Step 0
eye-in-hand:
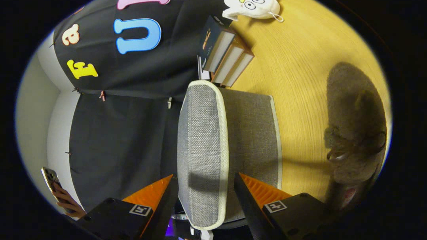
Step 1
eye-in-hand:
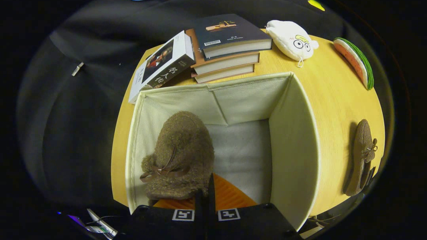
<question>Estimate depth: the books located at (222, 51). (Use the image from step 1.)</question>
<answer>It's roughly 25.0 cm from the lens.</answer>
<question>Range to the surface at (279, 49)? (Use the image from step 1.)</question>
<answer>About 31.1 cm.</answer>
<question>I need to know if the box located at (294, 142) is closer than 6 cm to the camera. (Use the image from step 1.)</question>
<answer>no</answer>
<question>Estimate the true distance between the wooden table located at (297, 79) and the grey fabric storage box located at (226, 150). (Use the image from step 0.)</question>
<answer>About 20.1 cm, straight-line.</answer>
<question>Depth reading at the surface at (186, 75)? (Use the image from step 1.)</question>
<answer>Around 37.4 cm.</answer>
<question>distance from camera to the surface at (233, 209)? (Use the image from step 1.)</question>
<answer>Roughly 6.2 cm from the viewpoint.</answer>
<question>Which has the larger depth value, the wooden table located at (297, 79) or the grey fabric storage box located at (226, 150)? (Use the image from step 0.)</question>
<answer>The wooden table is deeper.</answer>
